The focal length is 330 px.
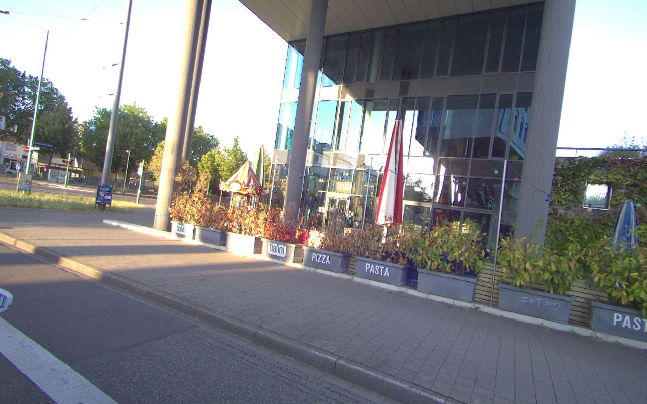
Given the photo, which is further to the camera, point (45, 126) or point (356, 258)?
point (45, 126)

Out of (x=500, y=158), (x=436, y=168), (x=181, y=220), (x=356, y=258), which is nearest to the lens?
(x=356, y=258)

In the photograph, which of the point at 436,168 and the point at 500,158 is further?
the point at 436,168

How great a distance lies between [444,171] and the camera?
47.6 ft

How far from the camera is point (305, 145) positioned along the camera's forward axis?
11.9 metres

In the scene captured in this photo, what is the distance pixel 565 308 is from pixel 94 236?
10.5m

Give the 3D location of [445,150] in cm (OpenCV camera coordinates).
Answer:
(538, -262, 1486)

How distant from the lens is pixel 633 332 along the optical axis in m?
4.74

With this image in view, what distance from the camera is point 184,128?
11.7m

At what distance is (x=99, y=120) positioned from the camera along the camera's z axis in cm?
6509

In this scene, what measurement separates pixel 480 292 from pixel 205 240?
6.93m

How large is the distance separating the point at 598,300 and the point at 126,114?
68321 millimetres

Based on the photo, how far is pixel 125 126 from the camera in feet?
189

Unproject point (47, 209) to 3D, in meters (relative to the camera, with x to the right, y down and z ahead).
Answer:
(-12.09, -0.06, 14.48)

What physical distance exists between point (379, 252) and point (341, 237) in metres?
0.93

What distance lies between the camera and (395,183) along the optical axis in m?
10.5

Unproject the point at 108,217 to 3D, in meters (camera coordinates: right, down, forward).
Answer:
(-9.32, 0.28, 14.28)

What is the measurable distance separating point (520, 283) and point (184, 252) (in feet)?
23.1

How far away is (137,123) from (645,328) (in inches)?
3172

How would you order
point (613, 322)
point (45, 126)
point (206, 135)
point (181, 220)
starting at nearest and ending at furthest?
point (613, 322), point (181, 220), point (45, 126), point (206, 135)

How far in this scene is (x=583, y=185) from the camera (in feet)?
53.3

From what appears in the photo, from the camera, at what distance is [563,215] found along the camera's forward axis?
16510 millimetres

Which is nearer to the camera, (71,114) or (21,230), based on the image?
(21,230)
